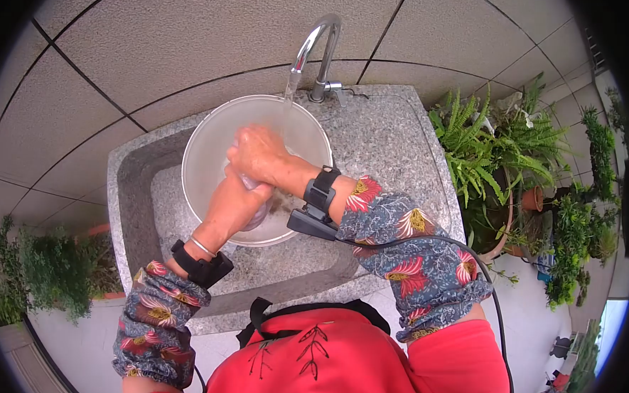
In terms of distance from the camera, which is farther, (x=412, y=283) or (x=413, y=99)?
(x=413, y=99)

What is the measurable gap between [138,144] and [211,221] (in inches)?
16.37

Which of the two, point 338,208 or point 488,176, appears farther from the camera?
point 488,176

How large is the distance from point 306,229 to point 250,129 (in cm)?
16.4

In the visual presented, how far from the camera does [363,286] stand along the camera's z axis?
47.2 cm

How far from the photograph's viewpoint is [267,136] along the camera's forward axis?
305 mm

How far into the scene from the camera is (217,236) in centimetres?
26.7

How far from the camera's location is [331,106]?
53.8 centimetres

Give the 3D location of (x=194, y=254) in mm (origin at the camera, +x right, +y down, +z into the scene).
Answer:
(-156, 73, 248)

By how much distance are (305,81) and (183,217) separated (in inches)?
21.89

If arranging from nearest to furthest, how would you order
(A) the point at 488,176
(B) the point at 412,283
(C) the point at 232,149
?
(B) the point at 412,283, (C) the point at 232,149, (A) the point at 488,176

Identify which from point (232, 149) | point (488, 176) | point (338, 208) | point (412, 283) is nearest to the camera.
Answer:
point (412, 283)

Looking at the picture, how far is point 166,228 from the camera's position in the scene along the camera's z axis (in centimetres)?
60.6

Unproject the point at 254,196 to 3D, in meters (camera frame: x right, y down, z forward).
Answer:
(-0.084, 0.000, 0.301)

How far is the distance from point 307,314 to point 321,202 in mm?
207

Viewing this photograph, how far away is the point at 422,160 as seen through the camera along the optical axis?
56.6 centimetres

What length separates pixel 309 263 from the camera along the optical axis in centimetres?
66.0

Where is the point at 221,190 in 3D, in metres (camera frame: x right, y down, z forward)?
(-0.137, -0.010, 0.304)

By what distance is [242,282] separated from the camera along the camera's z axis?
2.037 feet

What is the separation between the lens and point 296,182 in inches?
10.77

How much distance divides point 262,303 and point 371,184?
0.905 ft

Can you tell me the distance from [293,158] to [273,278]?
46.9cm
